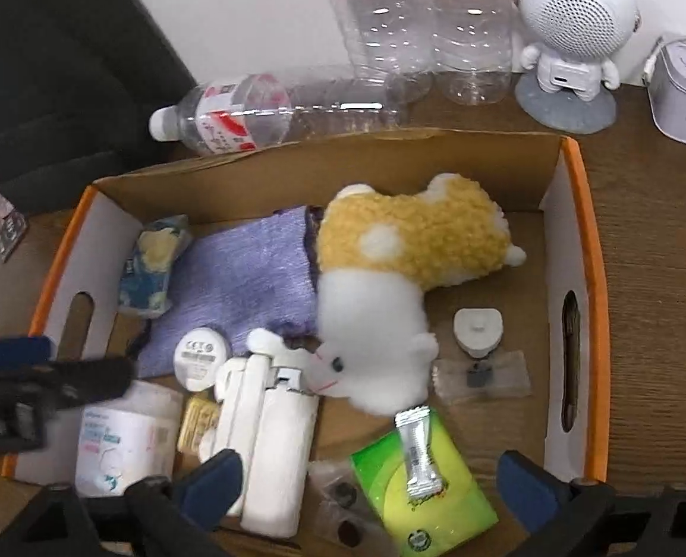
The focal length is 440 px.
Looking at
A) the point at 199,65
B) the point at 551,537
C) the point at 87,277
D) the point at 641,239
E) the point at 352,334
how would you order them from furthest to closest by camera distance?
the point at 199,65 → the point at 87,277 → the point at 641,239 → the point at 352,334 → the point at 551,537

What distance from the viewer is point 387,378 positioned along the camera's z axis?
0.636 ft

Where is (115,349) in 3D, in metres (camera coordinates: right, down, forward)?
(-0.173, 0.047, 0.301)

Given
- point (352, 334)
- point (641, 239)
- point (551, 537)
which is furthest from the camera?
point (641, 239)

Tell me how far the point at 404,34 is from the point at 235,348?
245mm

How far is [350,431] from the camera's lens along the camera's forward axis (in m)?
0.223

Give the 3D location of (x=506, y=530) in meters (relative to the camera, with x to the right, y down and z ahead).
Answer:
(0.080, 0.121, 0.180)

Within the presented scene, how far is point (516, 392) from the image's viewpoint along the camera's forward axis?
21.0 cm

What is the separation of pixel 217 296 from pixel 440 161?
0.534ft

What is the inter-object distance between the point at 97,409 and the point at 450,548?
0.696ft

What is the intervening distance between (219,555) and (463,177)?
22.5 centimetres

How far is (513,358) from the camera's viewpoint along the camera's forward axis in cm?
21.7

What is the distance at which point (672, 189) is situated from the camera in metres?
0.242

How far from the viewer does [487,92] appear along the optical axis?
0.311m

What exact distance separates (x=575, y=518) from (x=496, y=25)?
29.5cm

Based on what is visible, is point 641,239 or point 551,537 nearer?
point 551,537

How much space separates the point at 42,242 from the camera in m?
0.410

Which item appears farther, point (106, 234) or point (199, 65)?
point (199, 65)

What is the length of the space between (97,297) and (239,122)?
0.544ft

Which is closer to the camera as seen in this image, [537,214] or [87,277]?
[537,214]

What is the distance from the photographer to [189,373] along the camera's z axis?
0.260 meters

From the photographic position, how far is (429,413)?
0.656 feet

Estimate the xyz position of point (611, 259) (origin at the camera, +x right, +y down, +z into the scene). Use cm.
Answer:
(16.1, -1.7, 23.2)
